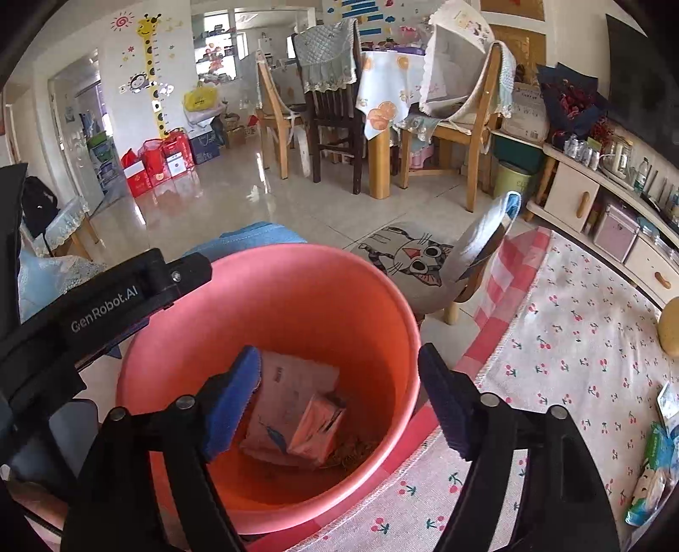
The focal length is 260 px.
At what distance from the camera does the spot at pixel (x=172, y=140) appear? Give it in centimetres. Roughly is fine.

198 centimetres.

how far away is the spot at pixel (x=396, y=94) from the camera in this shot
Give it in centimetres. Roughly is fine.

92 centimetres.

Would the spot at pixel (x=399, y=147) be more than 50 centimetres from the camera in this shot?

Yes.

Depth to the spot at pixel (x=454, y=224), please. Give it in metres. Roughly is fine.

1.14 metres.

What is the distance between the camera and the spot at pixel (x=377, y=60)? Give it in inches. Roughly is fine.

32 inches.

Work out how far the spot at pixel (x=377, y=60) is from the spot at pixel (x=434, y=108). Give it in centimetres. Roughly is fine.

35 centimetres.

